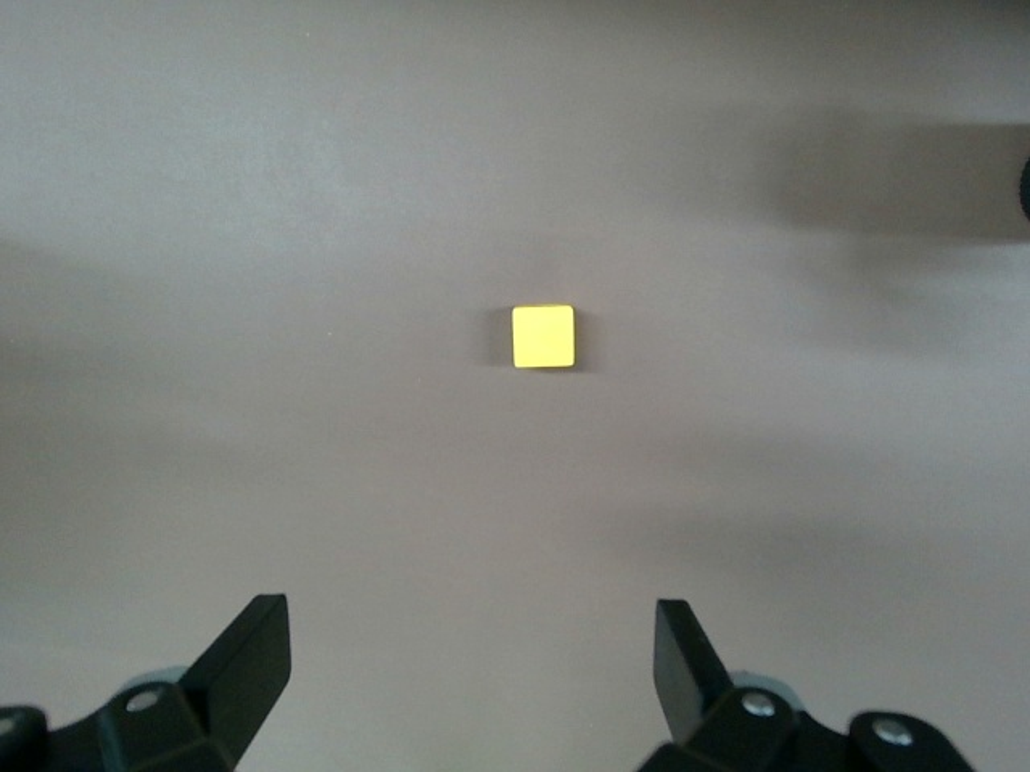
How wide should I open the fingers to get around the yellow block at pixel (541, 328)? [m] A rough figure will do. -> 0.05 meters
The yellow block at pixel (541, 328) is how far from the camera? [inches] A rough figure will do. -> 20 inches
